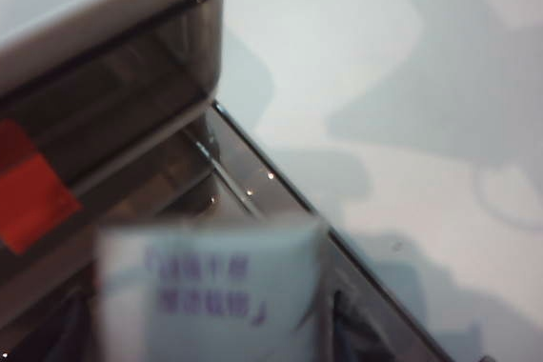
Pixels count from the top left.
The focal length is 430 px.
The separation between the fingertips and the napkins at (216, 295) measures 0.1 inches.
